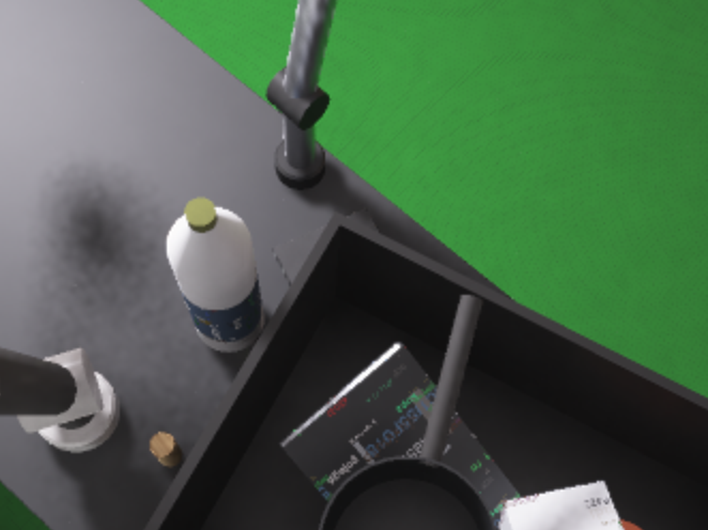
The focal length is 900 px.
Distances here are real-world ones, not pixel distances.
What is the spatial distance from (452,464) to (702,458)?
0.30 metres

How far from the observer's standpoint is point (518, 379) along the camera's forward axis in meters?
1.10

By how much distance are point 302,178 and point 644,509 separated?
0.61 meters

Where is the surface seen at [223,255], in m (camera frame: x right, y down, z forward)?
(-0.131, -0.009, 0.916)

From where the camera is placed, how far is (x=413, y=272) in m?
0.99

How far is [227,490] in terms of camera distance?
1.07m

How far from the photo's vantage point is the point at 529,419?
3.686 ft

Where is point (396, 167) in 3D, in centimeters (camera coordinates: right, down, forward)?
(10.8, -24.3, 229.7)

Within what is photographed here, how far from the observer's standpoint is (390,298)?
1087 millimetres

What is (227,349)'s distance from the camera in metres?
1.14

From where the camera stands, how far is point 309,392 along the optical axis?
44.35 inches

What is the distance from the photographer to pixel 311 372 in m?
1.14

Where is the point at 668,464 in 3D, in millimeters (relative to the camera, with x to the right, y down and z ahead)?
(391, 248, 1100)

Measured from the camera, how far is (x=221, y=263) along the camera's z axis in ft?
3.02
